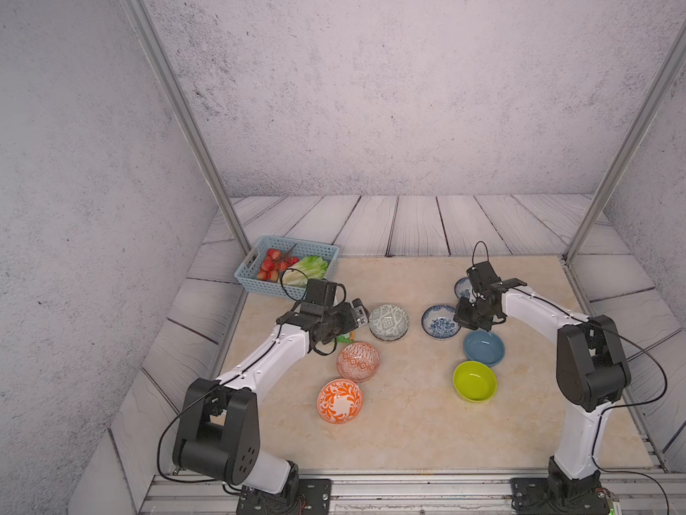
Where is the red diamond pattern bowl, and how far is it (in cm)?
(357, 362), 95.5 cm
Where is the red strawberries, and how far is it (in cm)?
(274, 262), 116.5 cm
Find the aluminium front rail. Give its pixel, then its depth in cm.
(423, 498), 75.7 cm
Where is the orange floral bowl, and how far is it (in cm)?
(340, 401), 88.1 cm
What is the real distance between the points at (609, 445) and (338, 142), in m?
1.052
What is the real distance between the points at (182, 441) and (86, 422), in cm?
31.2
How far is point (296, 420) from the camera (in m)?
0.867
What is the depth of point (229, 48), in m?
0.781
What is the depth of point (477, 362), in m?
0.916
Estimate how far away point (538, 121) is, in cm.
90.6
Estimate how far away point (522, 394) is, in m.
0.905
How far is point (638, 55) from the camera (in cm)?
79.3
